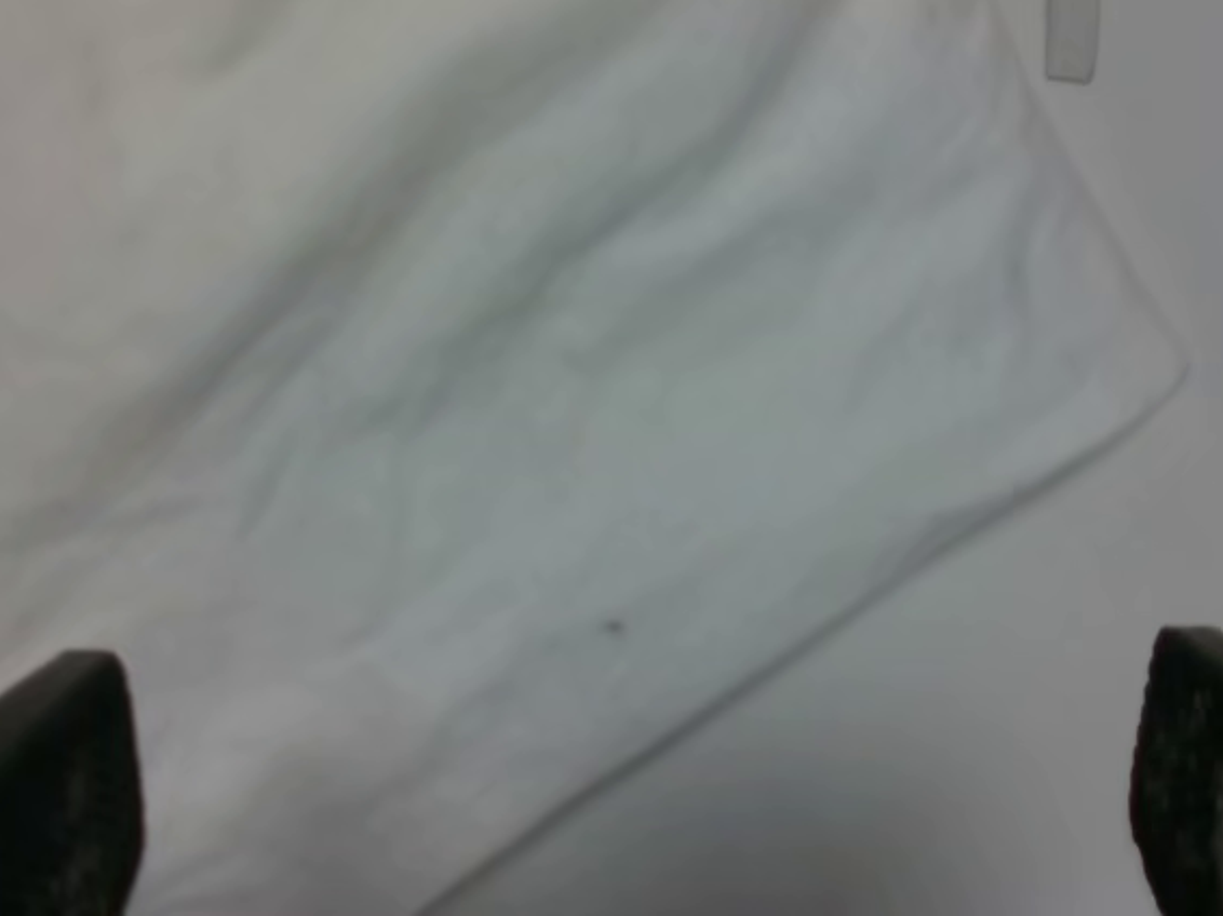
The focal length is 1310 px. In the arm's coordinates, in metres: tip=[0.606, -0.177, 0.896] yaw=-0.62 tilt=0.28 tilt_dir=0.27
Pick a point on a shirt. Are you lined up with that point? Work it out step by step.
Shirt: pixel (515, 357)
Going straight down, the gripper lands at: (461, 415)
Gap right in the image ≈ 0.012 m
Gap up in the image ≈ 0.011 m
Image right, in the arm's axes = (cos(yaw), sin(yaw)) = (cos(-0.62), sin(-0.62)) = (0.814, -0.581)
Image up, in the arm's axes = (-sin(yaw), cos(yaw)) = (0.581, 0.814)
Move = gap right · image right + gap up · image up = 0.012 · (0.814, -0.581) + 0.011 · (0.581, 0.814) = (0.016, 0.002) m
New position = tip + move = (0.606, -0.177) + (0.016, 0.002) = (0.622, -0.175) m
Length of the move = √(0.016² + 0.002²) = 0.016 m
Lined up (within 0.02 m)? 0.016 < 0.02, so yes
